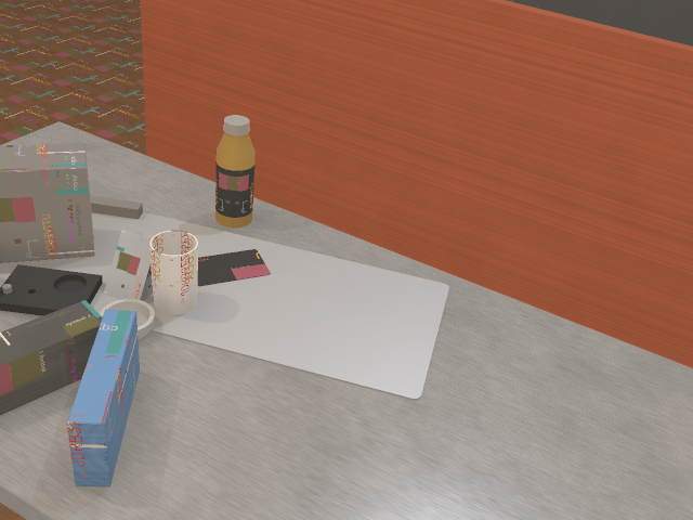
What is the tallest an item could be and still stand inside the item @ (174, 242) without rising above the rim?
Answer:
approx. 7.3 centimetres
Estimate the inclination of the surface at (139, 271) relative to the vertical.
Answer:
approx. 33 degrees
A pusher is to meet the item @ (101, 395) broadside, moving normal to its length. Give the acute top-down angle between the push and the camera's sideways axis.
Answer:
approx. 7 degrees
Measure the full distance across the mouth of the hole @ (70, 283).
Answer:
approx. 3.3 centimetres
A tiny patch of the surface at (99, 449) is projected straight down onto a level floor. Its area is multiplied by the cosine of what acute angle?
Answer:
approx. 90 degrees
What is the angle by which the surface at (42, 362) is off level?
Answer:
approx. 90 degrees
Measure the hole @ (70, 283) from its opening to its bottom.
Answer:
approx. 0.7 centimetres
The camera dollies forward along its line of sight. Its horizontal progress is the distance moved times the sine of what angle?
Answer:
approx. 56 degrees
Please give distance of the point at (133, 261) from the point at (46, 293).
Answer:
approx. 9.3 centimetres
